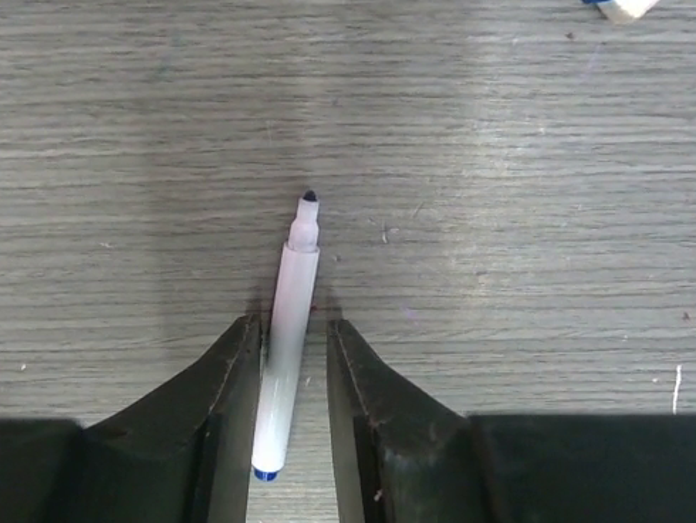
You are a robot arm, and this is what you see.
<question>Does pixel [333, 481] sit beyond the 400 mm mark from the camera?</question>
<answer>no</answer>
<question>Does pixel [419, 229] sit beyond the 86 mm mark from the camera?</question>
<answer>yes</answer>
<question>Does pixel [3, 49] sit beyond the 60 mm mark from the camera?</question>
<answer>yes</answer>
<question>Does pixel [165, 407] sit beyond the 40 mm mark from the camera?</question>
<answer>yes</answer>
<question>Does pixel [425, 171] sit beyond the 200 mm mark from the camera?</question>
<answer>no</answer>
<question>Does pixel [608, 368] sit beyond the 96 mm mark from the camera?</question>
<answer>yes</answer>
